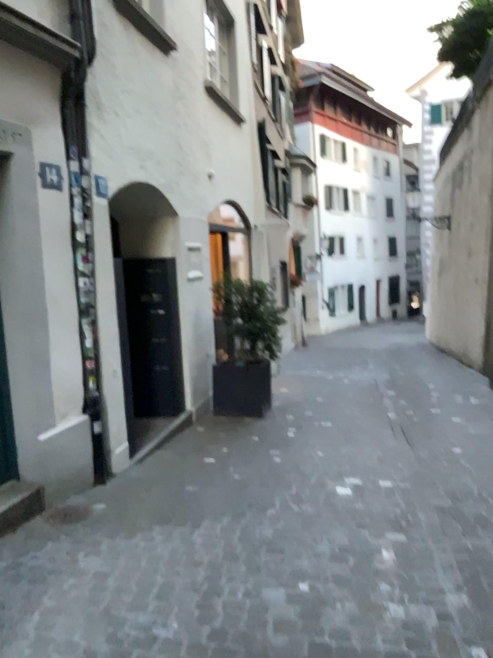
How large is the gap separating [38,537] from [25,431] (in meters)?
0.67

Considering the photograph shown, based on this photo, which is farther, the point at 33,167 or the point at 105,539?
the point at 33,167

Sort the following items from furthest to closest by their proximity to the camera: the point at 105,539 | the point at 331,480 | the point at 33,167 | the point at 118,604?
1. the point at 331,480
2. the point at 33,167
3. the point at 105,539
4. the point at 118,604

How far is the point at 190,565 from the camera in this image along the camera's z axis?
9.22 feet

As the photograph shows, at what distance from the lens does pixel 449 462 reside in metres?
4.52

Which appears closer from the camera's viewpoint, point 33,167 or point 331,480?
point 33,167

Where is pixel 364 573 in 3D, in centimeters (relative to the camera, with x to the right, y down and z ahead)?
(59, 125, 274)

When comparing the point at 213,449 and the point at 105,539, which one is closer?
the point at 105,539

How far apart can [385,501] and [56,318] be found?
2.51 metres

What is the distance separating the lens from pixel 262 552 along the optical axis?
296cm

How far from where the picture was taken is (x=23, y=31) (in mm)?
3113

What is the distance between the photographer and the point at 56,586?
8.59 ft

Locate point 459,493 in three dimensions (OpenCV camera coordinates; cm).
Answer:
(149, 119, 383)

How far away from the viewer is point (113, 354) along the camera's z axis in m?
4.31

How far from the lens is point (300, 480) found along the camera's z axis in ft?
13.6

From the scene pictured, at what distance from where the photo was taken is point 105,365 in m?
4.22

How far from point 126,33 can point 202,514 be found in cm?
401

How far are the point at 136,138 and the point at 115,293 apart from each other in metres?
1.43

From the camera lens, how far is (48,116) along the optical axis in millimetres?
3529

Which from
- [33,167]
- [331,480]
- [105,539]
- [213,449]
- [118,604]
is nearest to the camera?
[118,604]

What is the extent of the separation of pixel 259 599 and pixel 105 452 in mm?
2012

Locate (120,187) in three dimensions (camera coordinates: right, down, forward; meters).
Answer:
(-1.01, -1.09, 4.48)

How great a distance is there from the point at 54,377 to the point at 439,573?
8.32ft
